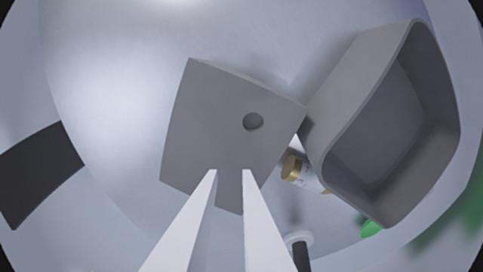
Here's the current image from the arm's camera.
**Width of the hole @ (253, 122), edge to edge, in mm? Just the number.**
25

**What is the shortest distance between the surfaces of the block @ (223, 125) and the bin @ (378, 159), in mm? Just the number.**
19

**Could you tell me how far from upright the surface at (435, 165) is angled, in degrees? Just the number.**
0

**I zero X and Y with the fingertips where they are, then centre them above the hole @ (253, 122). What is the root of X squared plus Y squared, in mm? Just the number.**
35

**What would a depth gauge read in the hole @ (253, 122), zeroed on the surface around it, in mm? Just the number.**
11

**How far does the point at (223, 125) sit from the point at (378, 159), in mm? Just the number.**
326

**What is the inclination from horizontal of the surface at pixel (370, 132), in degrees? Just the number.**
0

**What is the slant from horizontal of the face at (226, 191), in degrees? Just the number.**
0

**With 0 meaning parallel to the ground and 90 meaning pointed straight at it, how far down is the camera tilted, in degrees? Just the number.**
66

